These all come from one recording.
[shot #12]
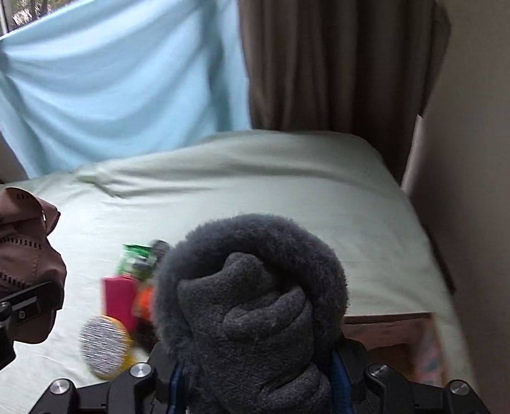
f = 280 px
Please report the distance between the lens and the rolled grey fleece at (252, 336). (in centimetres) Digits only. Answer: 7.6
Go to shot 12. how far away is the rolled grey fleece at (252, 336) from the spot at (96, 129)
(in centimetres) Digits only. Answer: 115.9
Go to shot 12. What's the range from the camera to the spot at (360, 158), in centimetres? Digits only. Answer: 68.7
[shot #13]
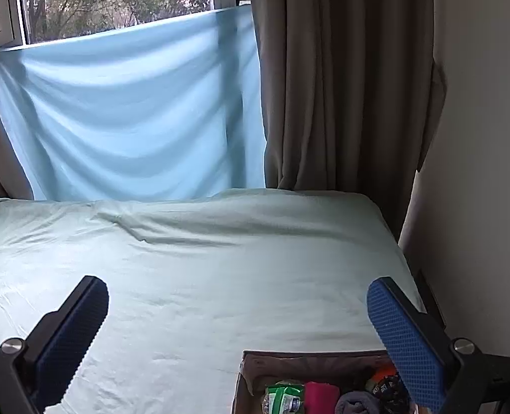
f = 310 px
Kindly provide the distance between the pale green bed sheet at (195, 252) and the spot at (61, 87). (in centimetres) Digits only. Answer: 81.7
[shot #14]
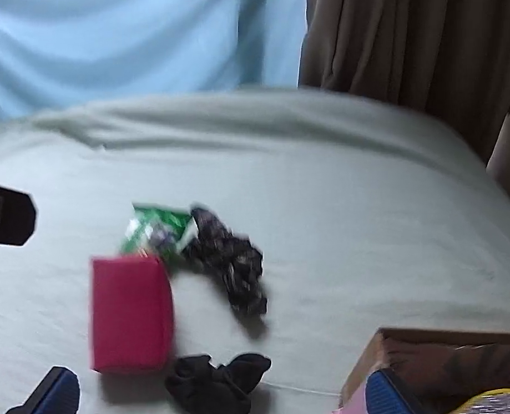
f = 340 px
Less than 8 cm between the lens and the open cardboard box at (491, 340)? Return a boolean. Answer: False
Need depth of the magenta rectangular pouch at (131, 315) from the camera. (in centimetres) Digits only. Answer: 23.4
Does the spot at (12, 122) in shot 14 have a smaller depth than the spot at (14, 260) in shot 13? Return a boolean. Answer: True
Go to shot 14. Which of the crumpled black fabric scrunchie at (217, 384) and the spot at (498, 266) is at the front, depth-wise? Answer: crumpled black fabric scrunchie at (217, 384)
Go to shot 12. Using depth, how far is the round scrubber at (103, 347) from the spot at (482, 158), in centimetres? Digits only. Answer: 82.8
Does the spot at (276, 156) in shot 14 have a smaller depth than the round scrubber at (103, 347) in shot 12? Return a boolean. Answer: False
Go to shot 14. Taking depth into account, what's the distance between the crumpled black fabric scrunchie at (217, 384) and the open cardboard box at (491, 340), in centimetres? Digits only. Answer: 20.1
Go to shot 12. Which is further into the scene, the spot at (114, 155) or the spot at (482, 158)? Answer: spot at (114, 155)
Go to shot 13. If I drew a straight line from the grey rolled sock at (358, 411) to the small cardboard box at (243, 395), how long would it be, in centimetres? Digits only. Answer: 19.6
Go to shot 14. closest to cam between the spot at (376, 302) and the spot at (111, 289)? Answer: spot at (111, 289)
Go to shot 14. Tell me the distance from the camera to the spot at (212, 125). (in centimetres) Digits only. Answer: 55.5
